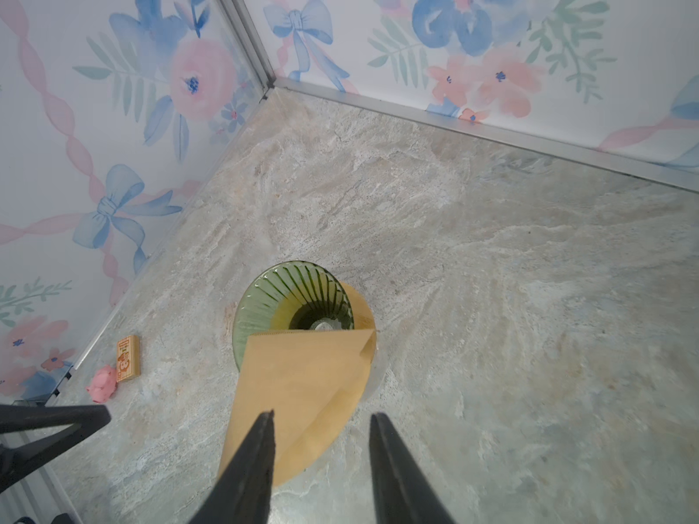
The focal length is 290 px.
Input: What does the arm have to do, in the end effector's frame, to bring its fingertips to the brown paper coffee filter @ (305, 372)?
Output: Left by 0.3 in, down by 1.9 in and forward by 2.7 in
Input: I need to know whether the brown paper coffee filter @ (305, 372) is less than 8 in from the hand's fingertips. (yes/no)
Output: Yes
